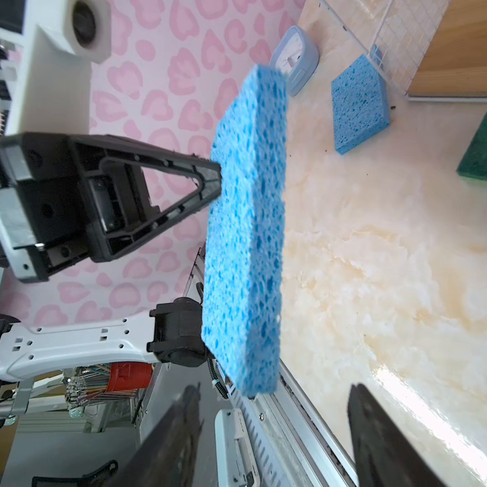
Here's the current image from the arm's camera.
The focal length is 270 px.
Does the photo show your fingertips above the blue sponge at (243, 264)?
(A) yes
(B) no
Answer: B
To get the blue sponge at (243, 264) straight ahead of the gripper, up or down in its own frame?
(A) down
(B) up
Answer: B
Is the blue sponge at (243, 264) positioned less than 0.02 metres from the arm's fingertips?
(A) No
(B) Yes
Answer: A
